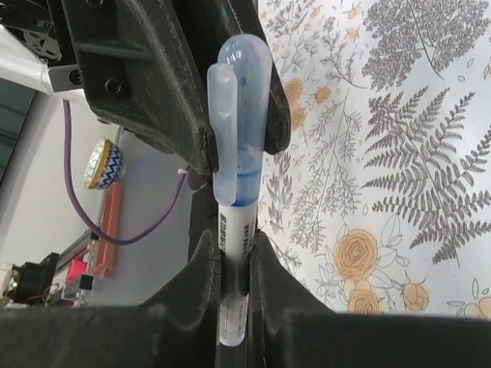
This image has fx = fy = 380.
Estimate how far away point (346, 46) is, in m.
0.381
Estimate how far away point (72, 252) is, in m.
0.913
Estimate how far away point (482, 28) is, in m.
0.268
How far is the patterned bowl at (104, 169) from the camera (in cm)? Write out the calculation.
Physical span ≈ 10.1 cm
Edge pixels: (94, 188), (116, 146)
Apparent span = √((116 − 94)² + (188 − 146)²) = 47 px
Distance from the camera = focal length × physical span / apparent span = 380 × 10.1 / 47 = 81.7 cm
